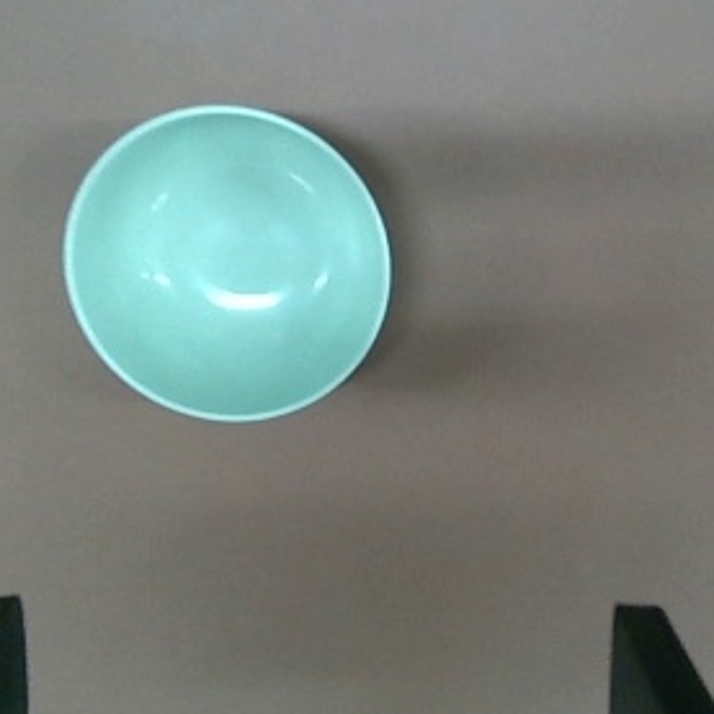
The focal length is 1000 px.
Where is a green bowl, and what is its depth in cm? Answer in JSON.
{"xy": [228, 259], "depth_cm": 46.1}
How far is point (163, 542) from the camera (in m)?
0.51
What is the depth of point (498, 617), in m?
0.51
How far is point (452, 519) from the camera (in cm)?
49.9
